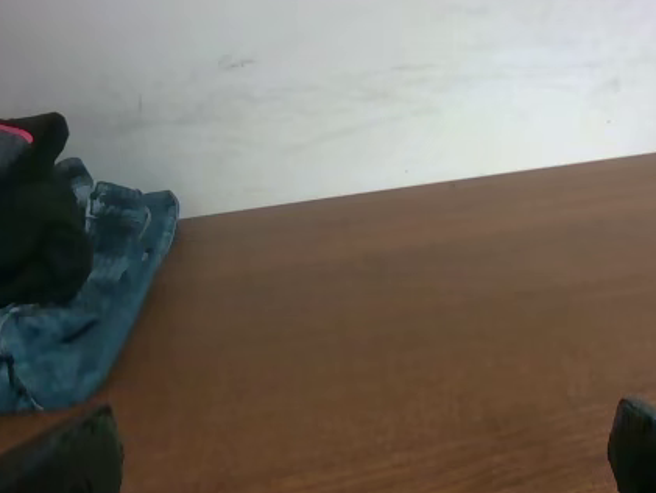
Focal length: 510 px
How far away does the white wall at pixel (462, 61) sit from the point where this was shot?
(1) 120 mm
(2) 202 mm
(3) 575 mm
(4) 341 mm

(3) 575 mm

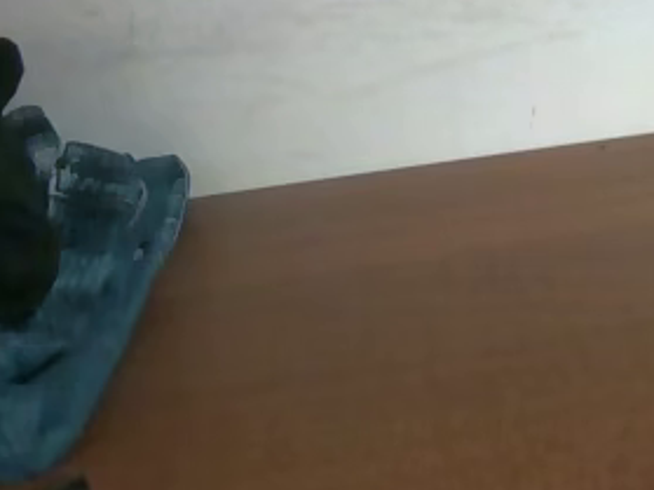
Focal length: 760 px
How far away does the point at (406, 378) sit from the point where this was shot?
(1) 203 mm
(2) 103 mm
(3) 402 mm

(3) 402 mm

